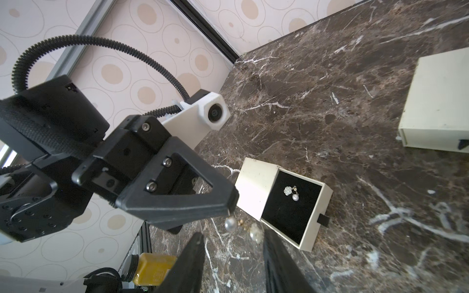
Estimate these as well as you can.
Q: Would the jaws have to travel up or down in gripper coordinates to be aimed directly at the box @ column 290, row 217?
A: The gripper should go down.
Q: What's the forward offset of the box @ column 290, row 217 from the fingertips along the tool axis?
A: That'd be 8.9 centimetres.
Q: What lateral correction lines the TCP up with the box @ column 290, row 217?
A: Looks like 7.2 centimetres right.
